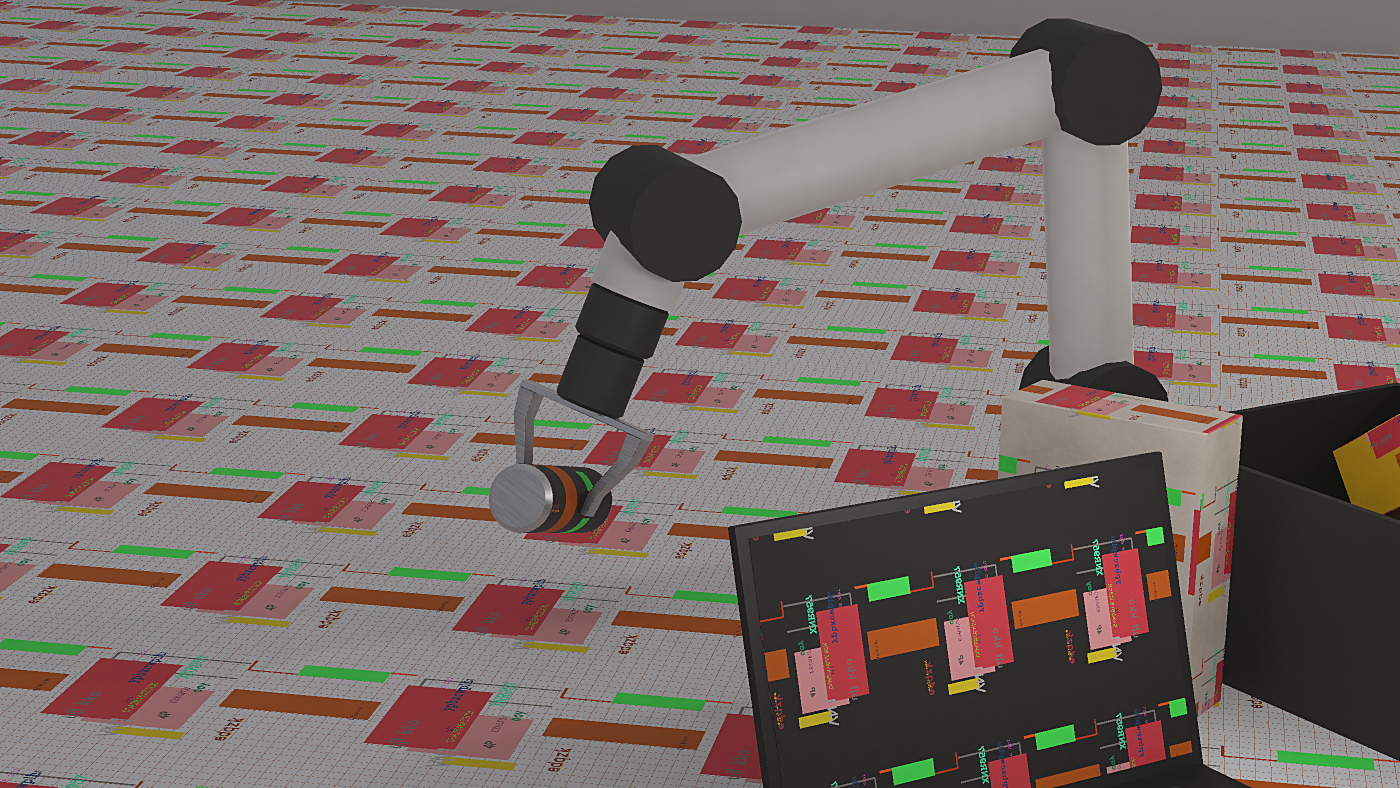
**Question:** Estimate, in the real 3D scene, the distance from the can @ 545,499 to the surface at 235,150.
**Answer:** 2.19 m

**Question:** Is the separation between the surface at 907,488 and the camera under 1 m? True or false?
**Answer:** False

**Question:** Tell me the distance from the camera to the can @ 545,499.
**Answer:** 2.14 m

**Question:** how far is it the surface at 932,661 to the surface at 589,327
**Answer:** 0.48 m

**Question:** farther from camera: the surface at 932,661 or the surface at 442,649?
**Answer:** The surface at 442,649

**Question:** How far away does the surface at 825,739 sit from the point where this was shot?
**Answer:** 1.78 m

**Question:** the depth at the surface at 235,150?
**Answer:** 4.21 m

